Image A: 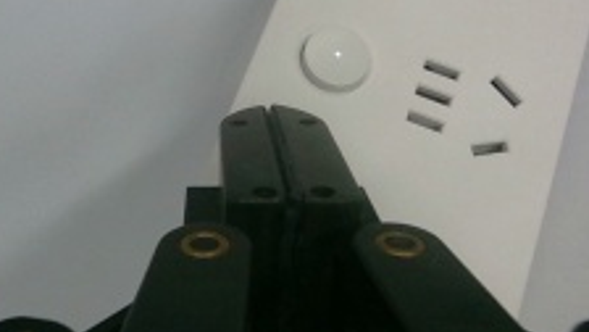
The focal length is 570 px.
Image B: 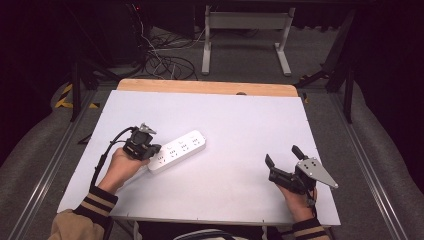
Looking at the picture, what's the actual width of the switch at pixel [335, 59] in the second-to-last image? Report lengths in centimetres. 1.5 cm
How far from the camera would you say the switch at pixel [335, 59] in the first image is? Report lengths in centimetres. 12.6 cm
